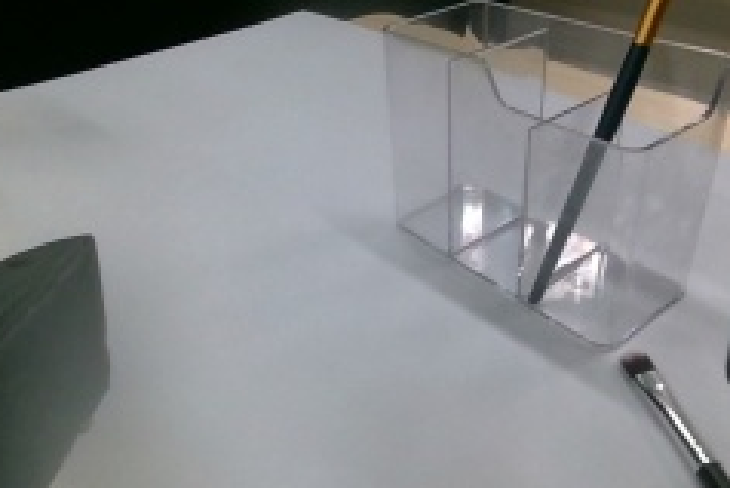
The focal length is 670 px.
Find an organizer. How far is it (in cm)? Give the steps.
Location: (464, 136)
Opposite edges: (393, 140), (704, 209)
Apparent size = sqrt((704 - 393)**2 + (209 - 140)**2) = 319 px
Actual size ~ 13.0 cm
Depth = focal length * actual size / apparent size = 670 * 13.0 / 319 = 27.3 cm
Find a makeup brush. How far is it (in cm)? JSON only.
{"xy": [642, 369], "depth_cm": 23.5}
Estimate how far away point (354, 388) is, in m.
0.243
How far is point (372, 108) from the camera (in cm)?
46.2
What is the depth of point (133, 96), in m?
0.518
